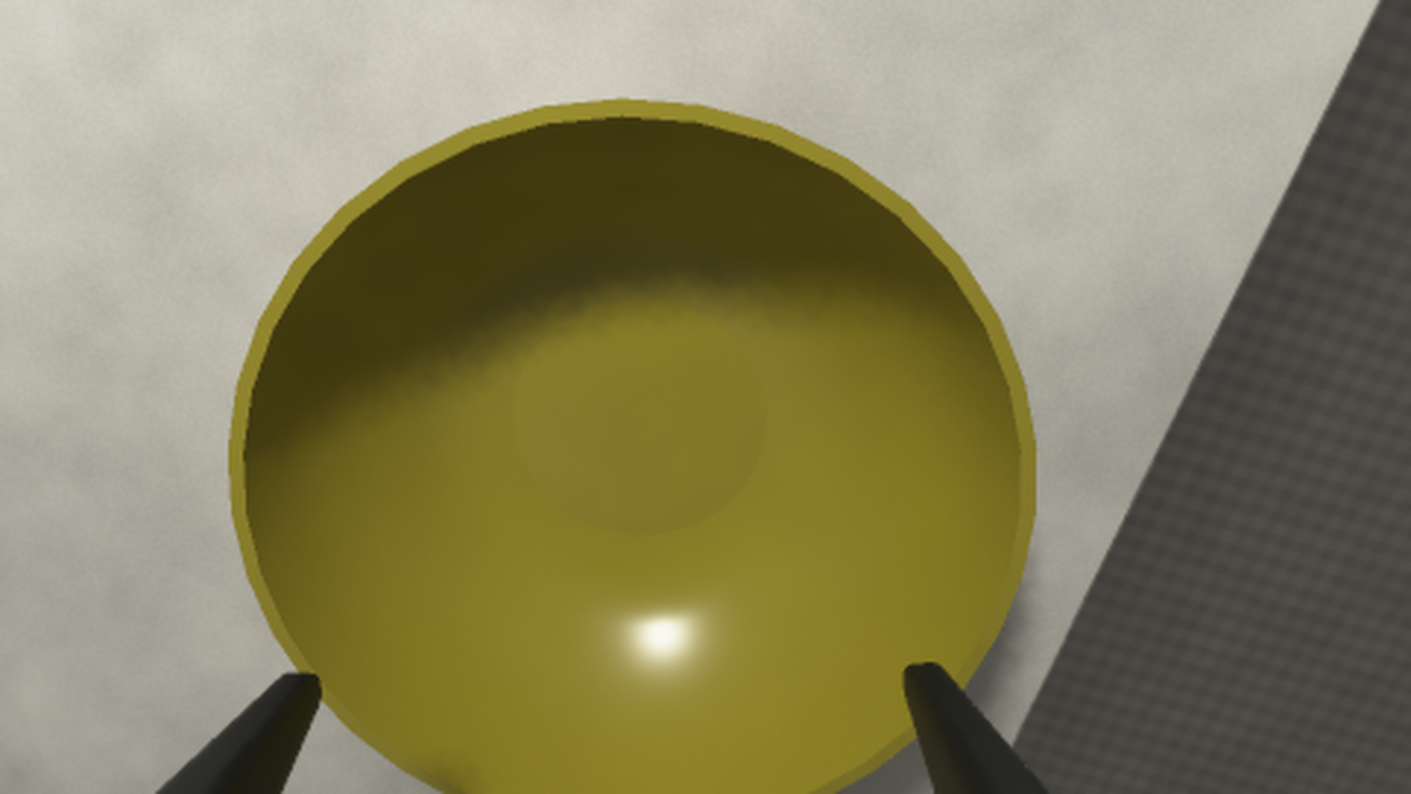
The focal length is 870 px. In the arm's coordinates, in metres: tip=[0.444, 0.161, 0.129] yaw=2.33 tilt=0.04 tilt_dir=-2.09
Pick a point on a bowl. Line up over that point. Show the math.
Bowl: pixel (630, 467)
Going straight down, the gripper lands at: (637, 437)
Offset right in the picture ~ -0.002 m
Offset up in the picture ~ -0.008 m
Picture right, in the arm's axes = (cos(yaw), sin(yaw)) = (cos(2.33), sin(2.33)) = (-0.688, 0.725)
Picture up, in the arm's axes = (-sin(yaw), cos(yaw)) = (-0.725, -0.688)
Move = offset right * picture right + offset up * picture up = -0.002 * (-0.688, 0.725) + (-0.008) * (-0.725, -0.688) = (0.007, 0.004) m
Target = tip + move = (0.444, 0.161) + (0.007, 0.004) = (0.451, 0.165) m
Distance to move = sqrt(0.007**2 + 0.004**2) = 0.008 m
Lined up before moving (within 0.02 m)? 0.008 < 0.02, so yes
